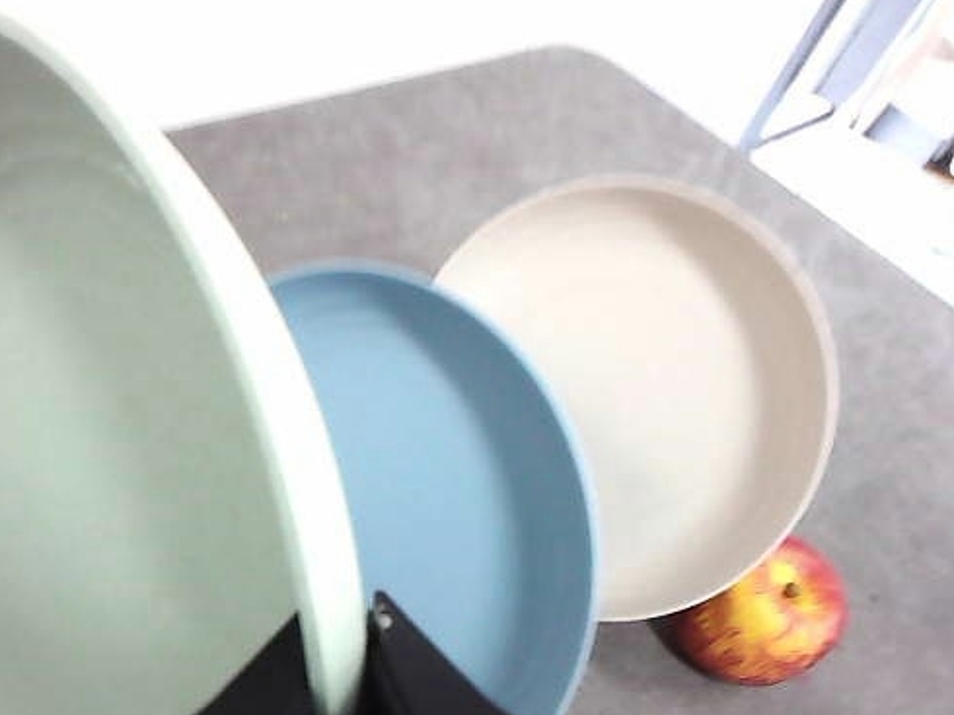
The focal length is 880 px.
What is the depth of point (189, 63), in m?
0.612
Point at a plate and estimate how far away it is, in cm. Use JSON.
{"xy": [674, 326], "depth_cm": 41.3}
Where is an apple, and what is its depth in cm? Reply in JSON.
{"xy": [777, 618], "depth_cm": 40.5}
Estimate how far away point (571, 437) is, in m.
0.272
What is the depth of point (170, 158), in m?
0.105
